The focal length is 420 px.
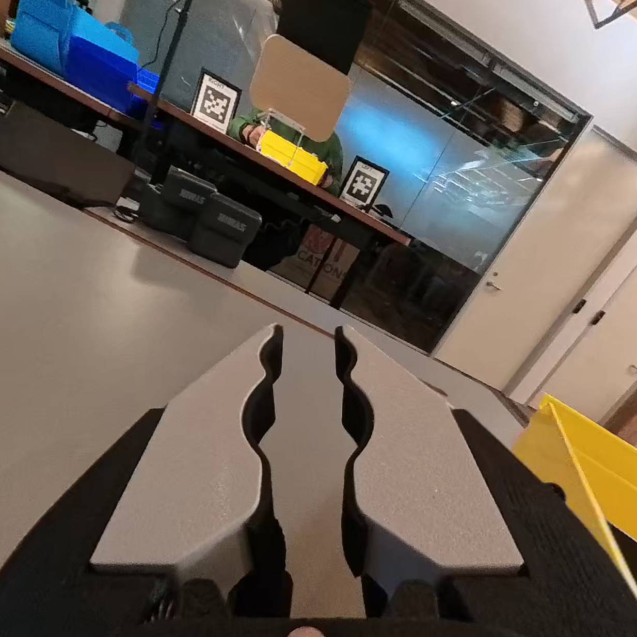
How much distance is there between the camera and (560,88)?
3651mm

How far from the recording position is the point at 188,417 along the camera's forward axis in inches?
3.57

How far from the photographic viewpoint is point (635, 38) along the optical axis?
355.7 cm

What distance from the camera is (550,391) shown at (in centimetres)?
442.5

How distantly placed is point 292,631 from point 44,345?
0.256 metres

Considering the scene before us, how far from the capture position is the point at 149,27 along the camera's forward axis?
141.02 inches

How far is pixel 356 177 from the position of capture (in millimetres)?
2680

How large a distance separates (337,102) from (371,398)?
5.692 feet

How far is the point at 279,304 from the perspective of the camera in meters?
0.582

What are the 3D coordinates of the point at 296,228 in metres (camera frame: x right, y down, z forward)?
(-0.093, -0.363, 1.785)

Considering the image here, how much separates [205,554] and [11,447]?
0.530ft

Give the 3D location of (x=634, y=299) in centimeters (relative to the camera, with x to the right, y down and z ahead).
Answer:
(307.5, -15.7, 416.6)

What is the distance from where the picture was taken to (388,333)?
4.344 metres

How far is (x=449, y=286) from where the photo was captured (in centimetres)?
419.0

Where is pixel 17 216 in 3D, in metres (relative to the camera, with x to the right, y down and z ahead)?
(-0.287, -0.095, 0.405)
